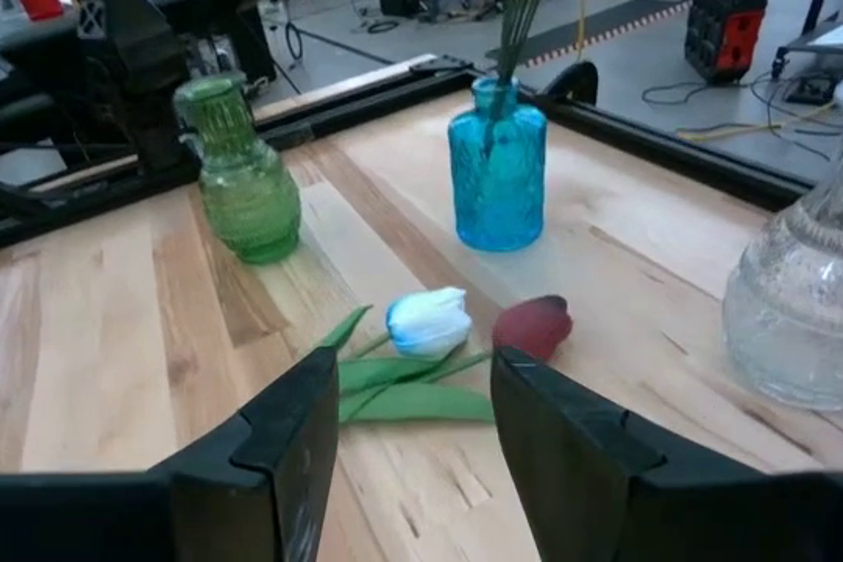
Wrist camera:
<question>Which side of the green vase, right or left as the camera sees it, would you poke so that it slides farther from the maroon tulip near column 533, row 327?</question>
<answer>Right</answer>
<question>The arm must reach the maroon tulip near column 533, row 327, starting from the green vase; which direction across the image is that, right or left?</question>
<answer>Right</answer>
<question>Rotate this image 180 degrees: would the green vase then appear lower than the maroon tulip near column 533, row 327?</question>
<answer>Yes</answer>
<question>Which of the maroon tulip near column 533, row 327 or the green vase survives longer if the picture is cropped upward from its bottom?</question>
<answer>The green vase</answer>
